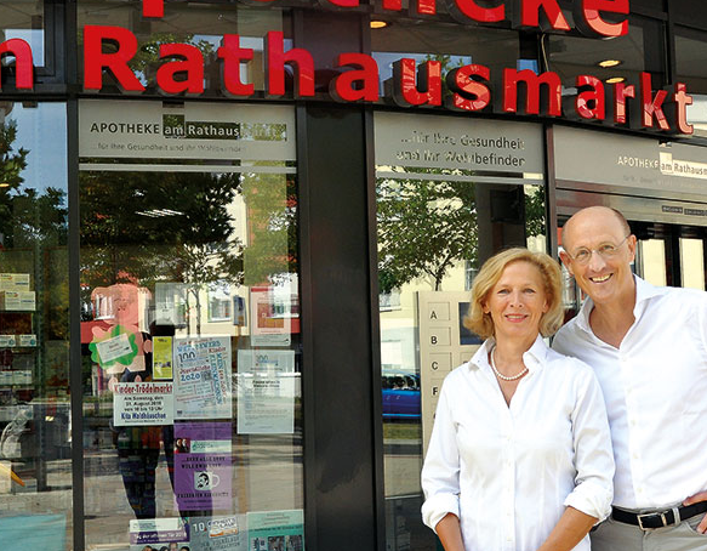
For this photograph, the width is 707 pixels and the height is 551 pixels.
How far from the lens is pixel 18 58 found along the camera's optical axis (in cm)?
521

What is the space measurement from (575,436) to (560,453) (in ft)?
0.21

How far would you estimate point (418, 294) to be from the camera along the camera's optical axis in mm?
5860

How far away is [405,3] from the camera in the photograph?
574 centimetres

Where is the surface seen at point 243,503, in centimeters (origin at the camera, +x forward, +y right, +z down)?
(554, -62, 128)

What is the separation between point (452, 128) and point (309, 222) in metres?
1.11

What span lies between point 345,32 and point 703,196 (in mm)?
2978

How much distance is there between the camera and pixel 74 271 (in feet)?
17.6

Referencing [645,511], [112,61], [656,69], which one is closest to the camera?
[645,511]

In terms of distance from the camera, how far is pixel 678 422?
9.15 ft

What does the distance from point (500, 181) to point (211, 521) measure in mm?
2663

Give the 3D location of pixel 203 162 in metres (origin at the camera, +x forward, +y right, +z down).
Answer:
(5.53, -0.85, -0.64)

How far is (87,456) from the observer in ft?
17.4

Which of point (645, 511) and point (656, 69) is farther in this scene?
point (656, 69)

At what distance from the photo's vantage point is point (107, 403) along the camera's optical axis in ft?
17.7

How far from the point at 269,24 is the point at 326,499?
2.71 meters

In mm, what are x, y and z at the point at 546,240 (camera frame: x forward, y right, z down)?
(6158, 1210, -217)

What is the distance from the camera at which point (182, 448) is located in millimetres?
5500

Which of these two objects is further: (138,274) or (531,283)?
(138,274)

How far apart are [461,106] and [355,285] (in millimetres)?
1247

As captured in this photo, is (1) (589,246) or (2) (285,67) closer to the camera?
(1) (589,246)

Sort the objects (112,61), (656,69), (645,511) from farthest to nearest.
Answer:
(656,69) > (112,61) > (645,511)

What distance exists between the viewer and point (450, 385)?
291cm
